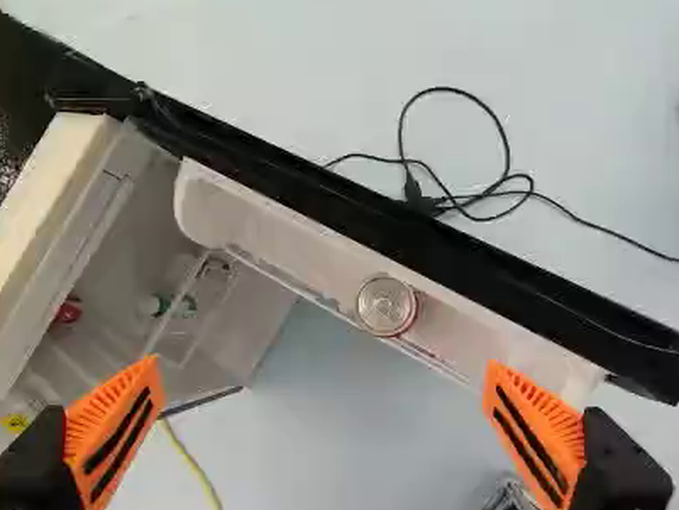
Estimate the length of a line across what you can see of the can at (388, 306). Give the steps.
True size: about 5.2 cm
Endpoints: (356, 306), (417, 306)
Size in the image = 417 - 356 = 61 px
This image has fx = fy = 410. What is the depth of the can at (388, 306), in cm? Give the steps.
Distance = focal length * true size / size in the image = 410 * 5.2 / 61 = 35.0 cm
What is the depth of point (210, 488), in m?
1.110
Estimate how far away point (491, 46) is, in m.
1.087
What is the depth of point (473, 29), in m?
1.104
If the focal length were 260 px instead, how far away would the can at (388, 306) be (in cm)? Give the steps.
Distance = focal length * true size / size in the image = 260 * 5.2 / 61 = 22.2 cm
